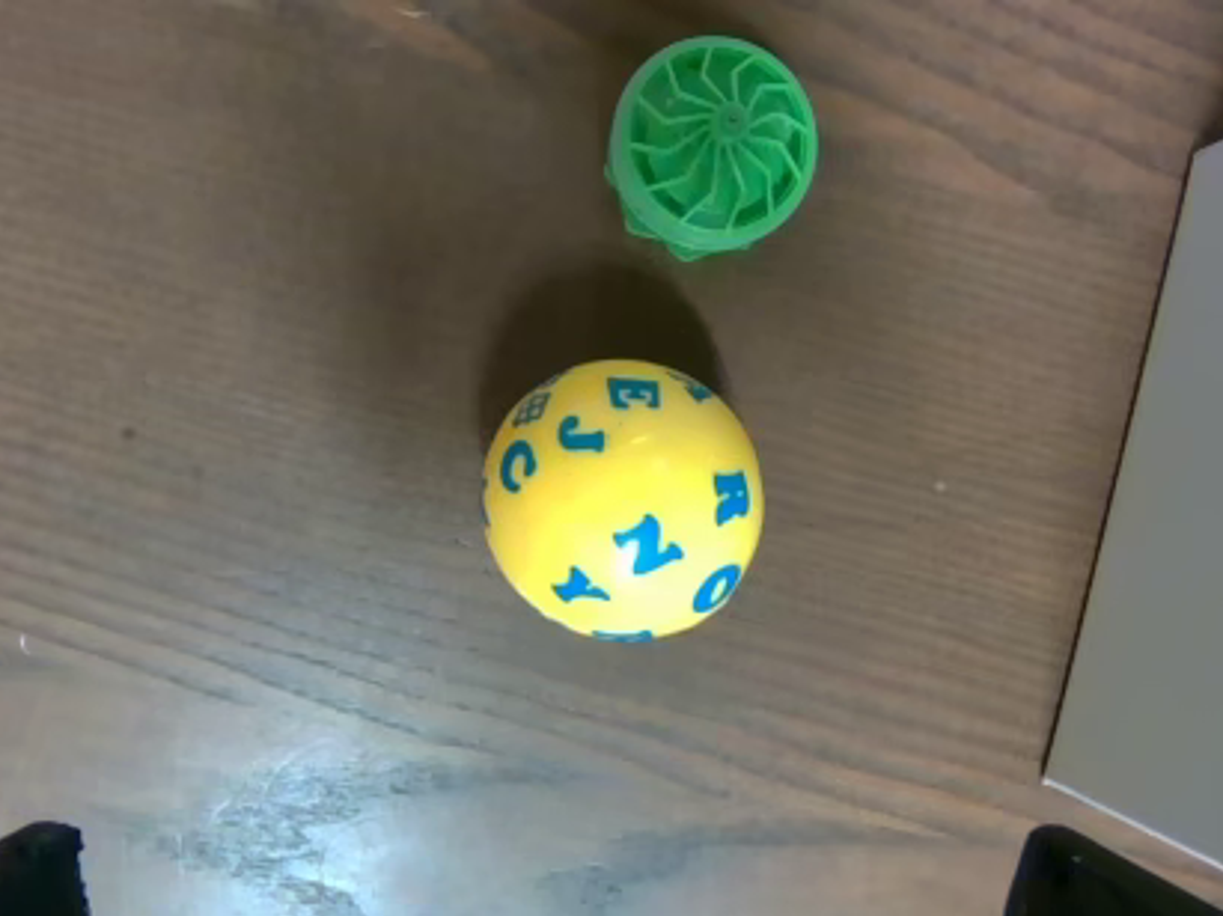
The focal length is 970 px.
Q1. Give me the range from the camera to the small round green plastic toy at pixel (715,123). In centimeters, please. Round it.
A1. The camera is 24 cm from the small round green plastic toy at pixel (715,123).

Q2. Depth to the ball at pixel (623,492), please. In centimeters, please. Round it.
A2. 20 cm or so.

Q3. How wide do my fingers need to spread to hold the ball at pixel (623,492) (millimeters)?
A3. Looks like 62 mm.

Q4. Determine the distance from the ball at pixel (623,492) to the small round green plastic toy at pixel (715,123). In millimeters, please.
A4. approx 102 mm

